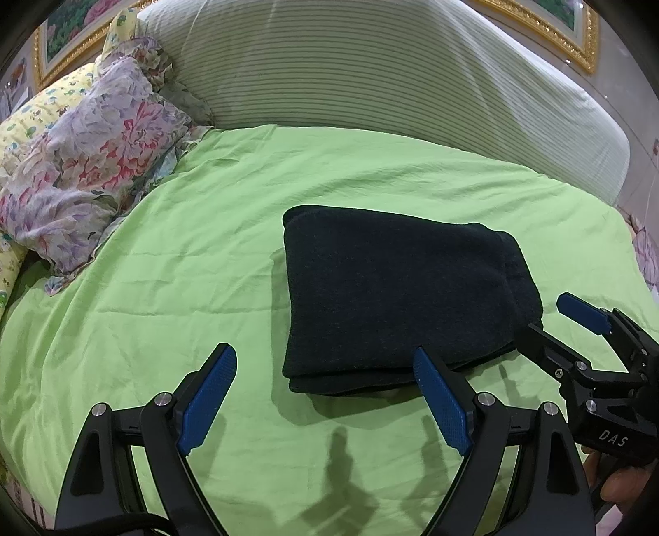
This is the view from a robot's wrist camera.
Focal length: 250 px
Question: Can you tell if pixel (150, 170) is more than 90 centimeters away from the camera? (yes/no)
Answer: no

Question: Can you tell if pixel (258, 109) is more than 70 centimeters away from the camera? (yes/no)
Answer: no

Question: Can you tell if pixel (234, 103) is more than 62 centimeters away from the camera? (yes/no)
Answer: no

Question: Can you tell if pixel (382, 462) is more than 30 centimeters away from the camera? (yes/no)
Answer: no

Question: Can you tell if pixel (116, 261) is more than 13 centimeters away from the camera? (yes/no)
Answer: yes

